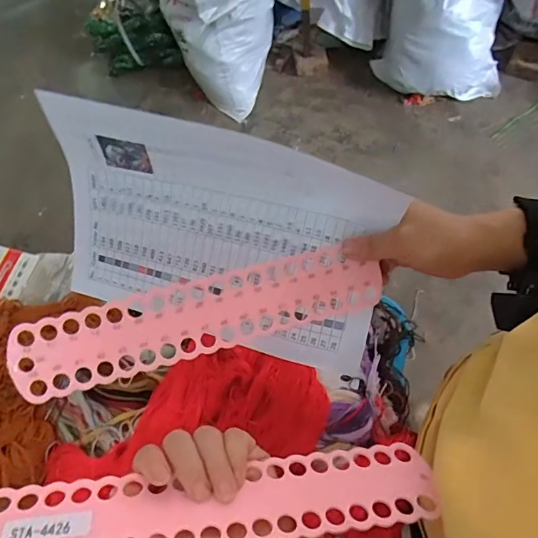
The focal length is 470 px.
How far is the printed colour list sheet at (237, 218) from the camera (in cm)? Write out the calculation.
Opposite edges: (35, 90), (406, 211)
True span ≈ 34.1 cm
Apparent span = √((406 − 35)² + (211 − 90)²) = 390 px
Distance = focal length × true span ÷ apparent span = 470 × 34.1 ÷ 390 = 41.1 cm
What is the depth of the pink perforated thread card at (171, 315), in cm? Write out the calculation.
Opposite edges: (7, 370), (380, 272)
True span ≈ 30.9 cm
Apparent span = √((380 − 7)² + (370 − 272)²) = 386 px
Distance = focal length × true span ÷ apparent span = 470 × 30.9 ÷ 386 = 37.6 cm
